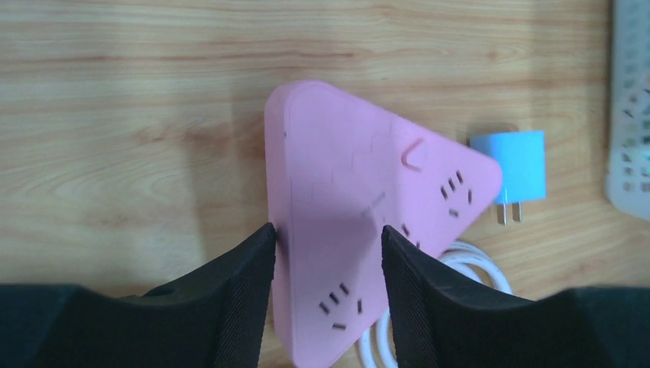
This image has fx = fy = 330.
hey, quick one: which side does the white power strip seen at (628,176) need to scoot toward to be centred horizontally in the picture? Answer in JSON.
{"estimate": "left"}

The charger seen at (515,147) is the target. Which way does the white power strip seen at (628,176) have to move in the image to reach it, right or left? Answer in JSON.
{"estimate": "left"}

